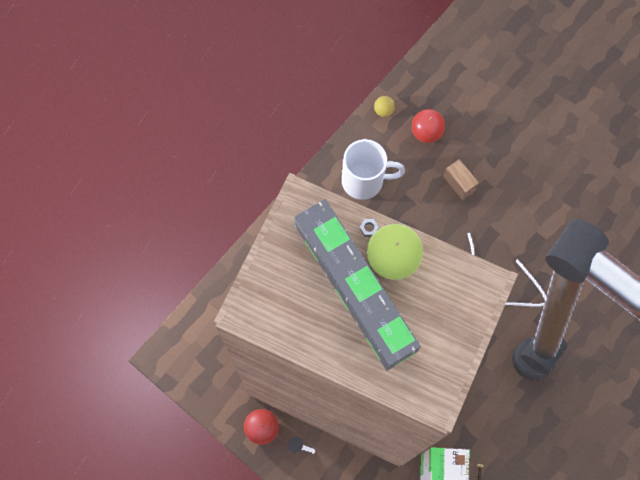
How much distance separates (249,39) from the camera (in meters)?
2.88

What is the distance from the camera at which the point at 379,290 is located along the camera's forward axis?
1086mm

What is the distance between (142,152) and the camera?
9.103 ft

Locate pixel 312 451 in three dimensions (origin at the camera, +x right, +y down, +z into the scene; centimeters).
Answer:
(-1.3, 37.0, 167.7)

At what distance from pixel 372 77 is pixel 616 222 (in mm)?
1205

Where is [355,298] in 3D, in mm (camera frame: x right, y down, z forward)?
(40, 66, 1083)

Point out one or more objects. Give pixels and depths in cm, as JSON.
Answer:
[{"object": "key", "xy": [298, 445], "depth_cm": 168.0}, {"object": "block", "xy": [460, 179], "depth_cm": 178.1}]

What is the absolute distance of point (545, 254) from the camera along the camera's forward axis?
70.29 inches

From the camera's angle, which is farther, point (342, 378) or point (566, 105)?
point (566, 105)

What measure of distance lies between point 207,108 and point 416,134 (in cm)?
114.0

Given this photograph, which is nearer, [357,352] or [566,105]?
[357,352]

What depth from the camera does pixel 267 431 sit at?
1638mm

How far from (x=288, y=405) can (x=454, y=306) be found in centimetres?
52.5

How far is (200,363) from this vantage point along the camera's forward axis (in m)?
1.72

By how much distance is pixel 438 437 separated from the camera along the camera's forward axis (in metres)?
1.13

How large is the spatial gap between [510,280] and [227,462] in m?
1.57

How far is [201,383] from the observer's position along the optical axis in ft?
5.62

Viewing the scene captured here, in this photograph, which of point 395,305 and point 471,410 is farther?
point 471,410
